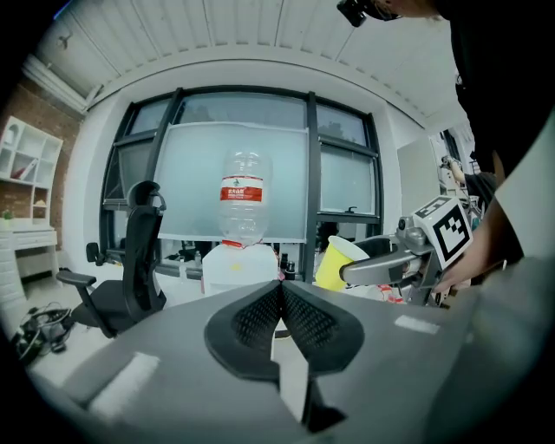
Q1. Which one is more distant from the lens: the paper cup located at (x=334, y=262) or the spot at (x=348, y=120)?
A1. The spot at (x=348, y=120).

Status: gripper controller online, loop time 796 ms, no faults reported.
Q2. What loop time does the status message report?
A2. The status message reports a loop time of 796 ms.

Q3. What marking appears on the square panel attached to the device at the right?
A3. A black-and-white fiducial marker pattern

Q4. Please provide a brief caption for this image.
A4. Wide-angle gripper view of a room with windows

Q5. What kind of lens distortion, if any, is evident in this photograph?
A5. The photograph shows strong fisheye distortion, with curved lines and dark corners.

